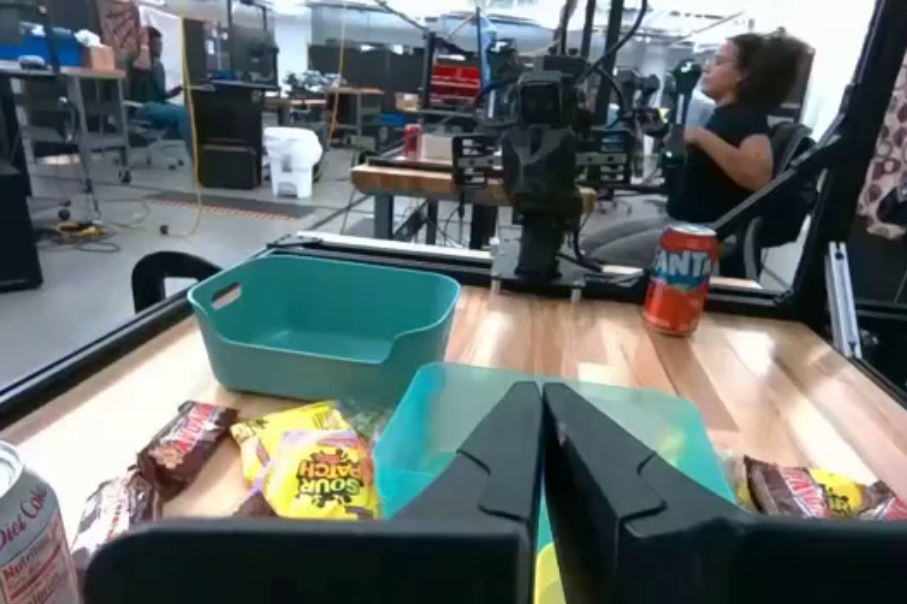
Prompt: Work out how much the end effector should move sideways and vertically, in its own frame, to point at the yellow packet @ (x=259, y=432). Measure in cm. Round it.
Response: left 17 centimeters, down 15 centimeters

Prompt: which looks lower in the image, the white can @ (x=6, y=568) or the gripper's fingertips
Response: the white can @ (x=6, y=568)

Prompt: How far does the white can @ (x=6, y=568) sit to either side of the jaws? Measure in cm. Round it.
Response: left 16 centimeters

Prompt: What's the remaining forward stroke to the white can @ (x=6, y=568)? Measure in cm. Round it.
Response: 4 centimeters

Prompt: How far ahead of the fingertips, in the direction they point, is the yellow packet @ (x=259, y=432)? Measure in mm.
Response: 227 millimeters

